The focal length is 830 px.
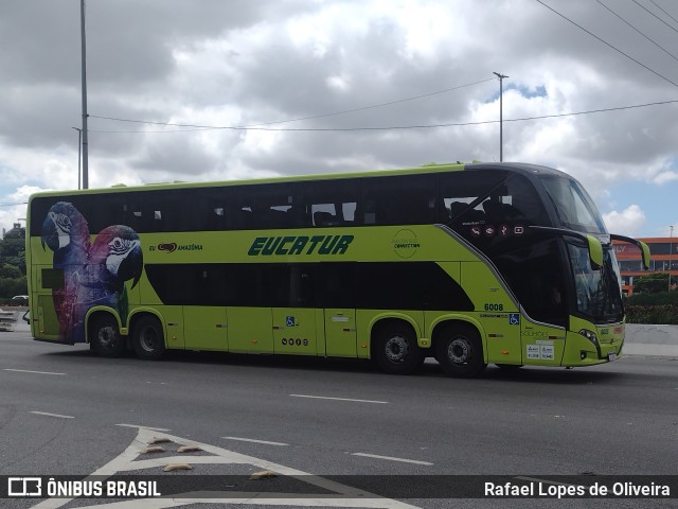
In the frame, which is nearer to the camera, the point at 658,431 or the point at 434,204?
the point at 658,431

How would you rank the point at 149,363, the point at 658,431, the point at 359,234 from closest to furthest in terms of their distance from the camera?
the point at 658,431 → the point at 359,234 → the point at 149,363

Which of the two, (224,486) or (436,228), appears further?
(436,228)

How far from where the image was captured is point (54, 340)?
69.4ft

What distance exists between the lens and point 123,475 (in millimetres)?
7926

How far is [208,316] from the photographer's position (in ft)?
61.6

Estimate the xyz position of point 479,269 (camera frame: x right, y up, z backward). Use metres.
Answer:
(2.60, -0.29, -15.31)

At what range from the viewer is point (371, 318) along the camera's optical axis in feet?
54.3

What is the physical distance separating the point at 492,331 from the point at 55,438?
8.20 metres

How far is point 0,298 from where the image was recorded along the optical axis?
5562 cm

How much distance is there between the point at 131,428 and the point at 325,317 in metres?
6.98

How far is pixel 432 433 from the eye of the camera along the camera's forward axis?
1013 centimetres

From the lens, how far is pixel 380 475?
784 centimetres

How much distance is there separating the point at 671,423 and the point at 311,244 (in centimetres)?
842

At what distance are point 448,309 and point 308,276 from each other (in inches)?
125

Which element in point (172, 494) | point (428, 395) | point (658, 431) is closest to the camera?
point (172, 494)

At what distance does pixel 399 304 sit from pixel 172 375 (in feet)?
16.1

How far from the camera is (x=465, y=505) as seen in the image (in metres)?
6.80

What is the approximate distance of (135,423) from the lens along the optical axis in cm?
1102

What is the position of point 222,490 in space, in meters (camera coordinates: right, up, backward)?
(-1.03, -2.10, -7.34)

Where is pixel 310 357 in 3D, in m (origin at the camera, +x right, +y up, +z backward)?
(-0.68, -2.51, -20.02)

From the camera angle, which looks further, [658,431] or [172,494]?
[658,431]

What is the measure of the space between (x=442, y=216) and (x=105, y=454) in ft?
27.9
